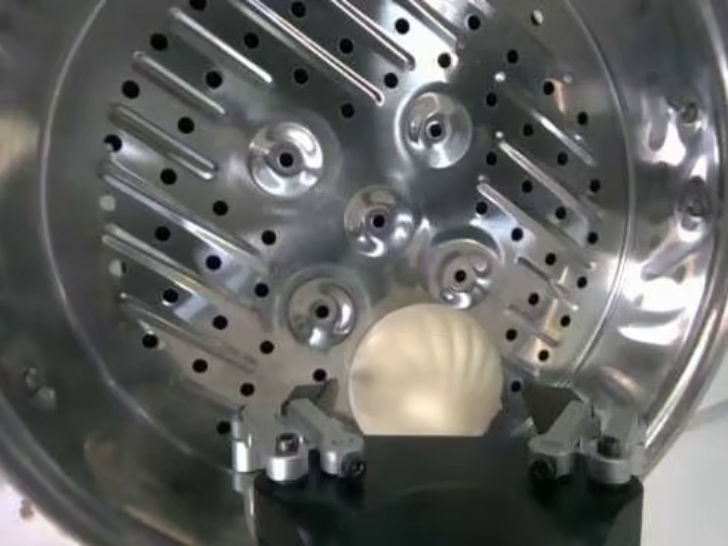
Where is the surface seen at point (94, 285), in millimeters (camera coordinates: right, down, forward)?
(-114, 5, 217)

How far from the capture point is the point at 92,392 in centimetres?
21.0

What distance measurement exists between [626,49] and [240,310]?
0.720ft

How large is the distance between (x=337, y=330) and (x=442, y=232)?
2.77 inches

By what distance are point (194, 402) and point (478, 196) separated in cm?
16.8

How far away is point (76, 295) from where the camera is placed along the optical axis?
8.37 inches

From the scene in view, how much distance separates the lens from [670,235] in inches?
8.82

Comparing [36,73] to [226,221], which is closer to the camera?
[36,73]

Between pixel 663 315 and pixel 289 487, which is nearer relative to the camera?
pixel 289 487

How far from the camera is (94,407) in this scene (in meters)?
0.206

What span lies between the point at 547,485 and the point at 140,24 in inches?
8.83

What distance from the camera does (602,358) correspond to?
0.243 metres

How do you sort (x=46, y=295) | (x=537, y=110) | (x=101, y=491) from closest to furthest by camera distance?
(x=101, y=491)
(x=46, y=295)
(x=537, y=110)

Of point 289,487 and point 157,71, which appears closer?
point 289,487

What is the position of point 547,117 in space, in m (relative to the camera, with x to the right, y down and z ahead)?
(0.093, -0.078, 0.236)

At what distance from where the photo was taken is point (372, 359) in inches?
9.44

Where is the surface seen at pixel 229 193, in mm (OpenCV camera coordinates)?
(-59, -35, 221)

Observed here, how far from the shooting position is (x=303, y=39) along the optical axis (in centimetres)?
21.2

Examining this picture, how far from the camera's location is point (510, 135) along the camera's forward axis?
23.5cm

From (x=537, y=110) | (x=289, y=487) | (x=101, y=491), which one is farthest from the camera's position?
(x=537, y=110)

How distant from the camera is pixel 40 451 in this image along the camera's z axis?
0.549ft

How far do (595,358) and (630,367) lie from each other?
2.5 centimetres

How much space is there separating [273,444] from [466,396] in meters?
0.110
